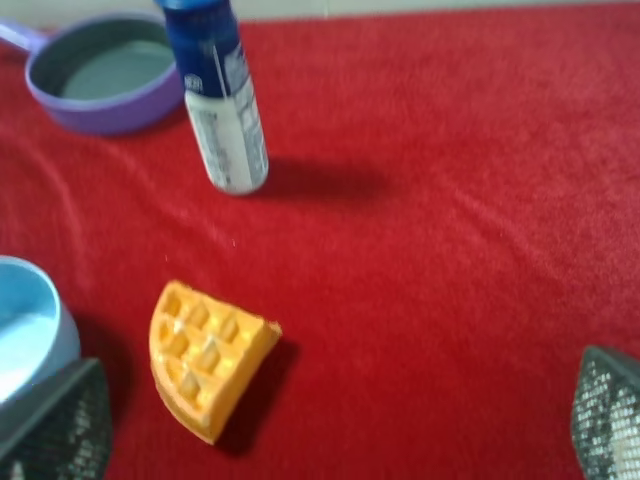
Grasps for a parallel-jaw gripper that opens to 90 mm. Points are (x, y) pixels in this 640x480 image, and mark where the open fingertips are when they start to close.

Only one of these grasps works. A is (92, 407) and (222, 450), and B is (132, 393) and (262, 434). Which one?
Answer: B

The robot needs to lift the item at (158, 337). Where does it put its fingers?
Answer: [[144, 344], [263, 393]]

